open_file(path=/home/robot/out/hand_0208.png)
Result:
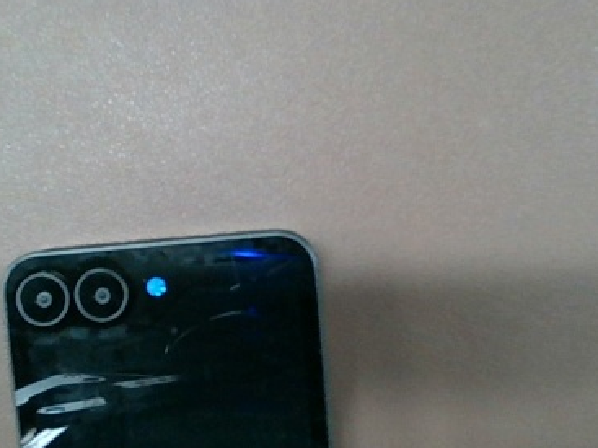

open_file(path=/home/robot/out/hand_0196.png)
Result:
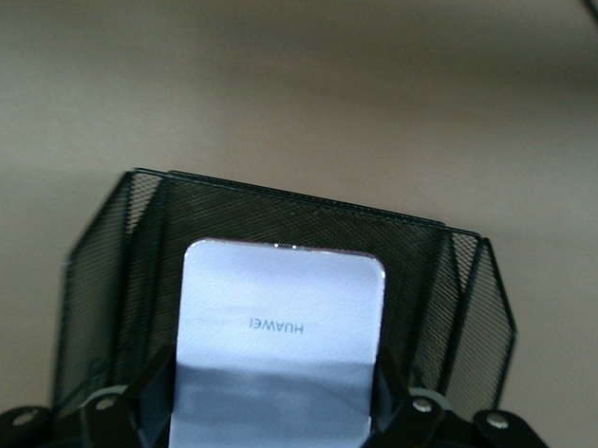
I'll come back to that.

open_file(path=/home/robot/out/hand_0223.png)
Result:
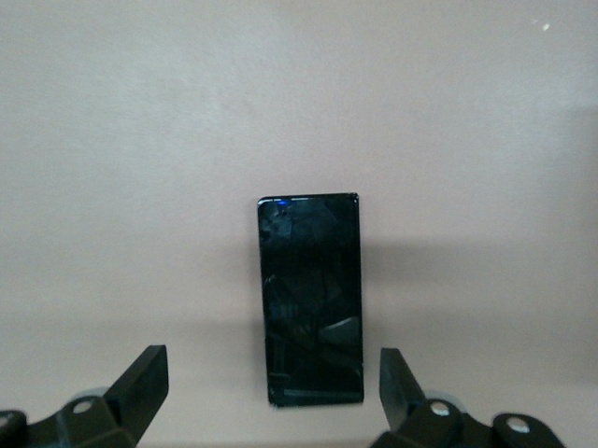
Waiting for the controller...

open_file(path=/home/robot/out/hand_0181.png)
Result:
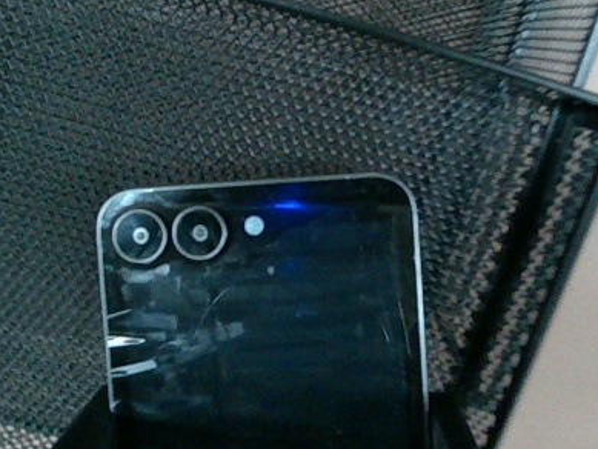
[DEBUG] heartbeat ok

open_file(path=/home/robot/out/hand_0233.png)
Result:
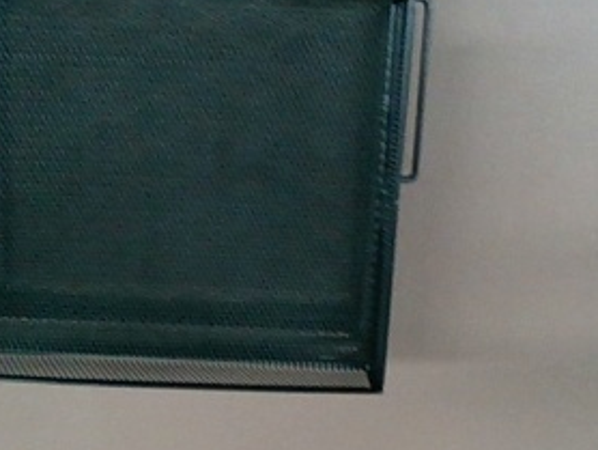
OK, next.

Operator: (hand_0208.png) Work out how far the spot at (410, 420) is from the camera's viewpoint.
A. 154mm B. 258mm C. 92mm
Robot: A. 154mm
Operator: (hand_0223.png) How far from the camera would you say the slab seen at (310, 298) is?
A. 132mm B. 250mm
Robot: B. 250mm
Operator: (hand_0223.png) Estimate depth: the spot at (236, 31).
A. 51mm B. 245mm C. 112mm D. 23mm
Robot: B. 245mm
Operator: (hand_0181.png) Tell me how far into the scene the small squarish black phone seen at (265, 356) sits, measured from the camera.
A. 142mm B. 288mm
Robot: A. 142mm
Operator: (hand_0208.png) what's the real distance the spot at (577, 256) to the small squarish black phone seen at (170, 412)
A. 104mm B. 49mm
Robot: A. 104mm
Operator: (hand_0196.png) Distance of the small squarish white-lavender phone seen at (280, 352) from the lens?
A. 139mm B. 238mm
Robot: A. 139mm
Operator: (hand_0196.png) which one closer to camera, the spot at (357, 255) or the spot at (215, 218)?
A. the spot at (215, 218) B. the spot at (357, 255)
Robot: B. the spot at (357, 255)
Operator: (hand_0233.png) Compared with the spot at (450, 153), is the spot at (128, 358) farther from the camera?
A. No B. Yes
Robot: A. No
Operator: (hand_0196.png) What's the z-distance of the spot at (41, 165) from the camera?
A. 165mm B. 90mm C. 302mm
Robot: C. 302mm
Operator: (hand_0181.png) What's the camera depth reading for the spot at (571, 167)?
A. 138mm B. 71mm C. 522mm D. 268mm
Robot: A. 138mm
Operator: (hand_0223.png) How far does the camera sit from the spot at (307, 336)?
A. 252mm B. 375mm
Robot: A. 252mm
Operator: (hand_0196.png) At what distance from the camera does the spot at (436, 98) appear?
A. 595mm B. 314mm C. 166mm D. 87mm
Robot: B. 314mm
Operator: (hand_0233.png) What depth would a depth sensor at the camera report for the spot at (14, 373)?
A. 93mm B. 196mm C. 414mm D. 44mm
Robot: C. 414mm
